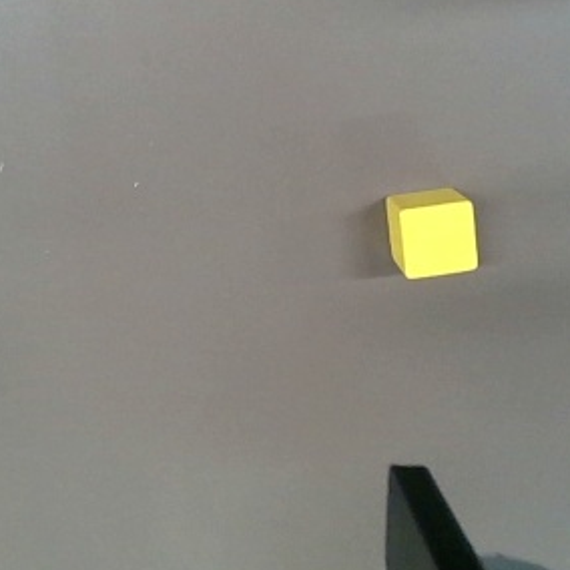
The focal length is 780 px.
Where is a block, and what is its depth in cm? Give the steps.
Position in the image: (432, 233)
Edges: (388, 239), (475, 228)
Span in the image = √((475 − 388)² + (239 − 228)²) = 88 px
Physical span ≈ 5.9 cm
Depth = focal length × physical span / span in the image = 780 × 5.9 / 88 = 52.3 cm
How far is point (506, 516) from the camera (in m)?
0.617
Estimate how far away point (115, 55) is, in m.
0.548
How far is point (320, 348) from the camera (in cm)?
59.0
